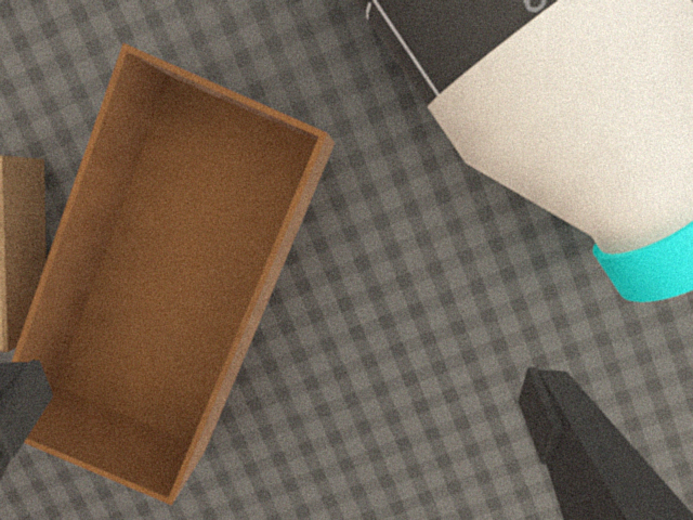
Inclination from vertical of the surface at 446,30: 42 degrees
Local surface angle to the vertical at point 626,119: 64 degrees
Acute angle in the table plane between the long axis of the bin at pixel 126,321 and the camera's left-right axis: 66 degrees
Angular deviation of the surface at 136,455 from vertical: 0 degrees
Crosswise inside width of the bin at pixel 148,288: 2 in
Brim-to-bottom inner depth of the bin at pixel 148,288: 1 in
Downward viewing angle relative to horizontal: 82 degrees
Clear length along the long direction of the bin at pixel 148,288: 4 in
